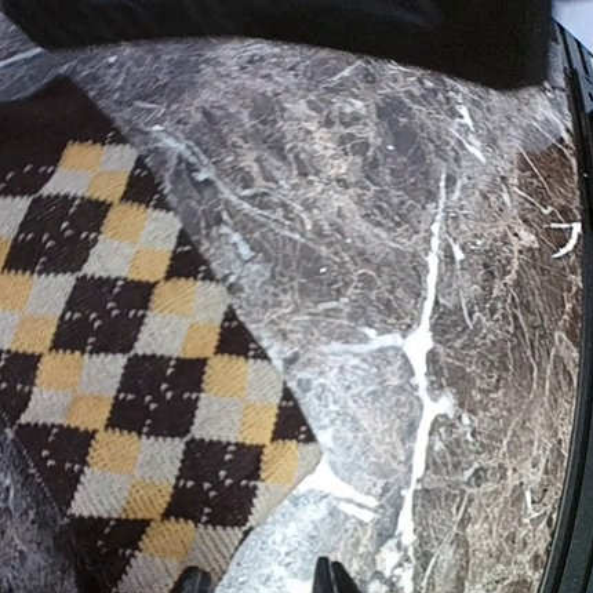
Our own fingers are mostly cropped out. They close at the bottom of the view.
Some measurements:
Input: Distance from the end of the fingers to the brown-and-black diamond-checkered sock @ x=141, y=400, please. In cm, please. Use a full sentence.
Output: Right now, the brown-and-black diamond-checkered sock is 6.1 cm from the gripper tips.
